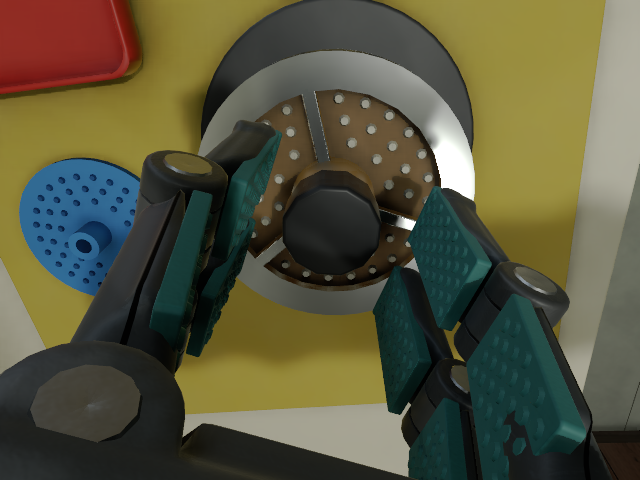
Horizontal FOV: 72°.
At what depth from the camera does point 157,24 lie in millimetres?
222

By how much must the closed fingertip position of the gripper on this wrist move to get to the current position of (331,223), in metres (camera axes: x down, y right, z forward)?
(-0.010, 0.001, 0.013)

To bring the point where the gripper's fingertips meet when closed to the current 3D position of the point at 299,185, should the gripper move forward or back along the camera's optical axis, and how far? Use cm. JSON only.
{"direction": "forward", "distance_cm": 2.0}

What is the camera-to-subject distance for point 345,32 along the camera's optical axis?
0.21 m

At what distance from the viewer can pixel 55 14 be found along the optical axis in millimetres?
219

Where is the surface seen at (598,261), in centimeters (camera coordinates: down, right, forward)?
(1.4, 17.5, 27.9)

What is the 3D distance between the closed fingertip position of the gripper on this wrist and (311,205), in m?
0.02

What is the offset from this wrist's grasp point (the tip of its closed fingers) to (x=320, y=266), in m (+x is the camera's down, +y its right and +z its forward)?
(0.005, -0.003, 0.020)

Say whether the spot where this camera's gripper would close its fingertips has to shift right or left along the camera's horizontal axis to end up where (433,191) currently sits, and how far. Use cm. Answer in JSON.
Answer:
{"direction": "right", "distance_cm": 3.1}

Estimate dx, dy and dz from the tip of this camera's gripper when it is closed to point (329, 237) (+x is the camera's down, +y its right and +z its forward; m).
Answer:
(-0.005, 0.000, 0.015)

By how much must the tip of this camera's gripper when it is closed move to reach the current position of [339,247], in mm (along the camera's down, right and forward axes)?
(-2, 3, 16)

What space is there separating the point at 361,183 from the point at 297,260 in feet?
0.11

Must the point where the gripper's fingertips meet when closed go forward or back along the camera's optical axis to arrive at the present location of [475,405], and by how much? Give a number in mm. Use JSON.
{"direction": "back", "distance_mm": 48}

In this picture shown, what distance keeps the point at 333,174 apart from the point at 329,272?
3.3 cm

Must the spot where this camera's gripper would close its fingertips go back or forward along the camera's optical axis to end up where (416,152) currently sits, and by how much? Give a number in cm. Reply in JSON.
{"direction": "forward", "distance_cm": 3.6}

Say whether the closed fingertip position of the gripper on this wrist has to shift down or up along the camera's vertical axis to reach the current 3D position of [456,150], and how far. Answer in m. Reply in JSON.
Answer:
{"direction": "up", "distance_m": 0.036}

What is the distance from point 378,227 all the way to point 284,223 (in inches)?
1.19

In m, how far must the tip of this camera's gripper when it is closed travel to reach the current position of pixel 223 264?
0.03

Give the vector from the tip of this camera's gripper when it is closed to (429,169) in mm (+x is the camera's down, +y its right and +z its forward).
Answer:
(-31, 39, 39)

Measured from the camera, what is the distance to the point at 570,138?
0.24 meters
